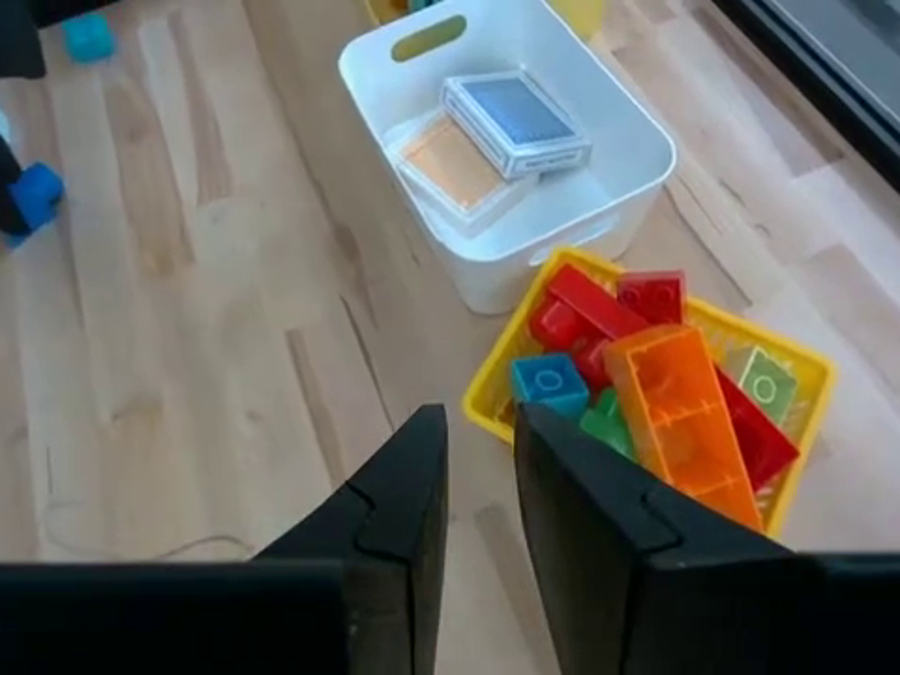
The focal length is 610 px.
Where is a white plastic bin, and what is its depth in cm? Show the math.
Position in the image: (587, 113)
Edges: (402, 193), (615, 79)
Span in the image = sqrt((615 - 402)**2 + (193 - 79)**2) = 242 px
Actual span ~ 15.4 cm
Distance = focal length * actual span / span in the image = 610 * 15.4 / 242 = 38.8 cm
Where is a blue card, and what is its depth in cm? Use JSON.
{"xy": [516, 113], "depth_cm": 40.7}
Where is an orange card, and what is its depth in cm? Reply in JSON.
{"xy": [447, 165], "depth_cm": 41.5}
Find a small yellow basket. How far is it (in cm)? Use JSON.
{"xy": [497, 377], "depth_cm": 31.8}
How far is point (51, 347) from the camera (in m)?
0.419
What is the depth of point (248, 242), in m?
0.437
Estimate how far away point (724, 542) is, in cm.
6.0
